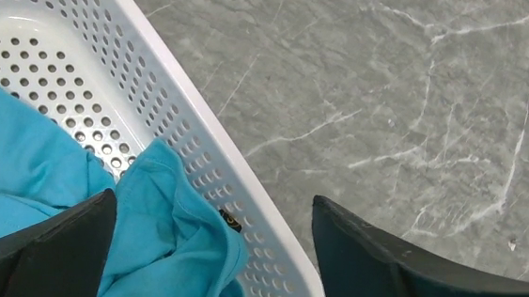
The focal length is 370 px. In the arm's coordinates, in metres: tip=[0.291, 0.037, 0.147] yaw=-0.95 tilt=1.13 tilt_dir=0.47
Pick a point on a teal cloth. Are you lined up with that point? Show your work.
Teal cloth: at (6, 169)
Where the gripper would land if lowered vertically: (175, 216)
Gap right in the picture ≈ -0.106 m
Gap up in the picture ≈ 0.028 m
Picture right, in the arm's axes = (cos(yaw), sin(yaw)) = (cos(-0.95), sin(-0.95)) = (0.582, -0.813)
Picture up, in the arm's axes = (-sin(yaw), cos(yaw)) = (0.813, 0.582)
Move = gap right × picture right + gap up × picture up = -0.106 × (0.582, -0.813) + 0.028 × (0.813, 0.582) = (-0.039, 0.102) m
Goal = tip + move = (0.291, 0.037) + (-0.039, 0.102) = (0.252, 0.139) m
Length of the move = √((-0.039)² + 0.102²) = 0.109 m
Lined up (within 0.02 m)? 0.109 ≥ 0.02, so no
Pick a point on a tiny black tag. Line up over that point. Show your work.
Tiny black tag: at (233, 224)
Where the gripper would land if lowered vertically: (175, 216)
Gap right in the picture ≈ 0.035 m
Gap up in the picture ≈ -0.004 m
Picture right, in the arm's axes = (cos(yaw), sin(yaw)) = (cos(-0.95), sin(-0.95)) = (0.582, -0.813)
Picture up, in the arm's axes = (-sin(yaw), cos(yaw)) = (0.813, 0.582)
Move = gap right × picture right + gap up × picture up = 0.035 × (0.582, -0.813) + (-0.004) × (0.813, 0.582) = (0.017, -0.031) m
Goal = tip + move = (0.291, 0.037) + (0.017, -0.031) = (0.308, 0.006) m
Length of the move = √(0.017² + (-0.031)²) = 0.035 m
Lined up to begin with (within 0.02 m)? 0.035 ≥ 0.02, so no
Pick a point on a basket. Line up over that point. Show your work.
Basket: at (31, 14)
Where the gripper would land if lowered vertically: (175, 216)
Gap right in the picture ≈ -0.107 m
Gap up in the picture ≈ 0.145 m
Picture right, in the arm's axes = (cos(yaw), sin(yaw)) = (cos(-0.95), sin(-0.95)) = (0.582, -0.813)
Picture up, in the arm's axes = (-sin(yaw), cos(yaw)) = (0.813, 0.582)
Move = gap right × picture right + gap up × picture up = -0.107 × (0.582, -0.813) + 0.145 × (0.813, 0.582) = (0.056, 0.171) m
Goal = tip + move = (0.291, 0.037) + (0.056, 0.171) = (0.347, 0.208) m
Length of the move = √(0.056² + 0.171²) = 0.180 m
Lined up to begin with (within 0.02 m)? 0.180 ≥ 0.02, so no
